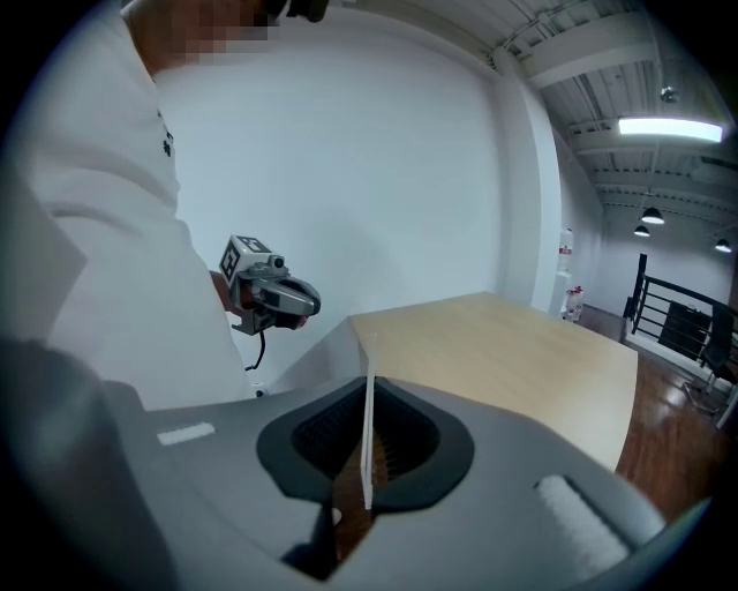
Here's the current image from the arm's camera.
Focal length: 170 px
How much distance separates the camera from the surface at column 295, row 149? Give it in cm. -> Estimated at 61.3 cm.
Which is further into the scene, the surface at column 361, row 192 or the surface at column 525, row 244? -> The surface at column 525, row 244, I'd say.
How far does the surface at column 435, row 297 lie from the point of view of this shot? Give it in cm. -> It's 103.9 cm away.
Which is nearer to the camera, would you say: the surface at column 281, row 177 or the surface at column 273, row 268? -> The nearer one is the surface at column 273, row 268.
